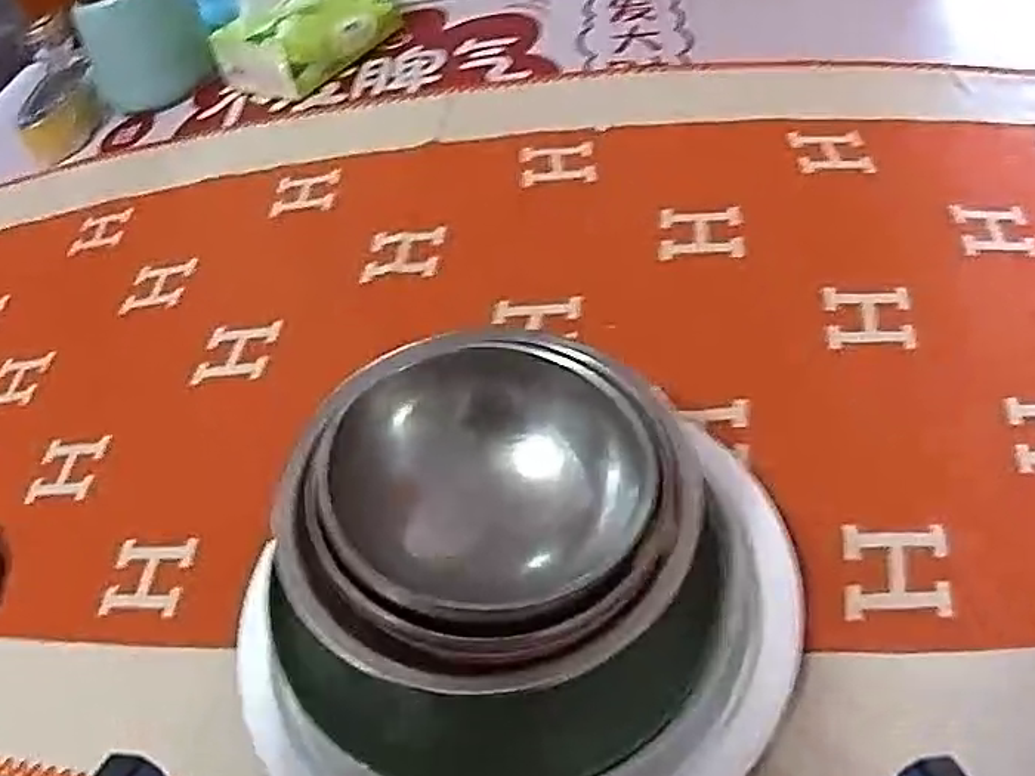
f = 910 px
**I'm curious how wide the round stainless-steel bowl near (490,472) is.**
0.117 meters

